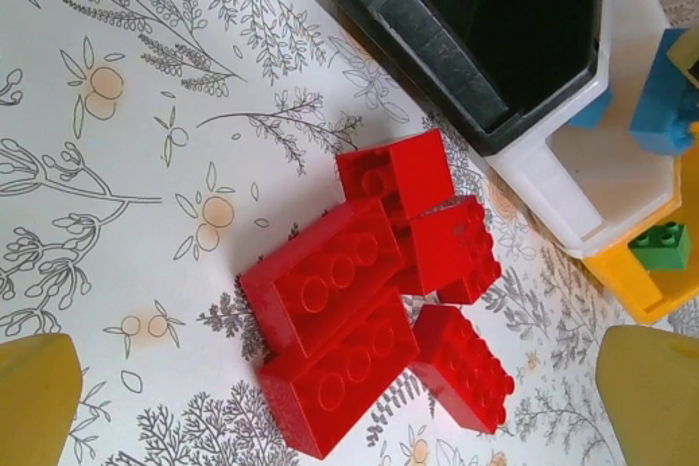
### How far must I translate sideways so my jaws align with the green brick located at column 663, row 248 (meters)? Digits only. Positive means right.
+0.232

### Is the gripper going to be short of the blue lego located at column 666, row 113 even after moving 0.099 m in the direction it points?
Yes

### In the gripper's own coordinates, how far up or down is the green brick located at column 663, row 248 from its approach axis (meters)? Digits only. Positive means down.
+0.141

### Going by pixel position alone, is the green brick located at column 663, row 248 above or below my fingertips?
Above

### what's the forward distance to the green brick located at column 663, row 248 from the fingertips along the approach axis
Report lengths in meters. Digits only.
0.231

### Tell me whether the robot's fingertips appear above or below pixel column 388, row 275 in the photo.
Below

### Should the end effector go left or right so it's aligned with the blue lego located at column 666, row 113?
right

